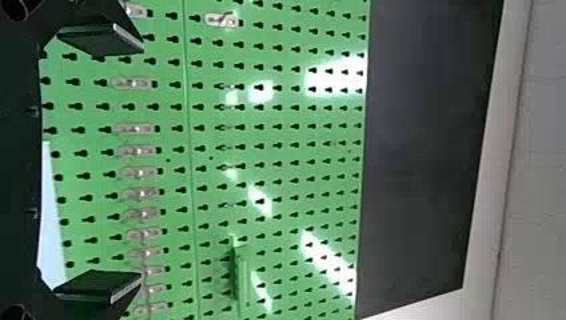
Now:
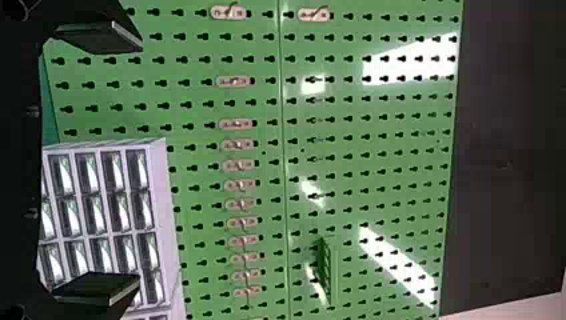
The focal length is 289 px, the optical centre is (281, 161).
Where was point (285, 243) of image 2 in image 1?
[193, 254]
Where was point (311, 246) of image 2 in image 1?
[222, 256]
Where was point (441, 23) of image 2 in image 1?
[349, 39]
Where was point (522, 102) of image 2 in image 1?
[426, 116]
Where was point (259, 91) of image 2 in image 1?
[162, 95]
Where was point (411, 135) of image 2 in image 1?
[323, 145]
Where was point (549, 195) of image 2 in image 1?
[451, 201]
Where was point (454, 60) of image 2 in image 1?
[362, 75]
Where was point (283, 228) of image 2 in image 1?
[191, 239]
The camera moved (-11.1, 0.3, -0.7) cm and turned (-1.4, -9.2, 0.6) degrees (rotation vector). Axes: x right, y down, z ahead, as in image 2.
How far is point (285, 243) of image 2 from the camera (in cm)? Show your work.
In image 1: (193, 254)
Lens distortion: small
With the camera's turn undone = (193, 254) rotated by (1.4, 9.2, -0.6) degrees = (243, 244)
Disparity in x = 243 - 285 = -42 px
Pixels from centre = 243 - 281 = -38 px
Depth = (focal length * move right - pixels from centre * move ahead) / disparity = (289 * (-11.1) - (-38) * (-0.7)) / (-42) = (-3207.9 - 26.6) / (-42) = -3234.5 / (-42) = 77.0 cm
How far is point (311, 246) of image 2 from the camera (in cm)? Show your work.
In image 1: (222, 256)
Lens distortion: small
With the camera's turn undone = (222, 256) rotated by (1.4, 9.2, -0.6) degrees = (270, 247)
Disparity in x = 270 - 311 = -41 px
Pixels from centre = 270 - 281 = -11 px
Depth = (focal length * move right - pixels from centre * move ahead) / disparity = (289 * (-11.1) - (-11) * (-0.7)) / (-41) = (-3207.9 - 7.7) / (-41) = -3215.6 / (-41) = 78.4 cm
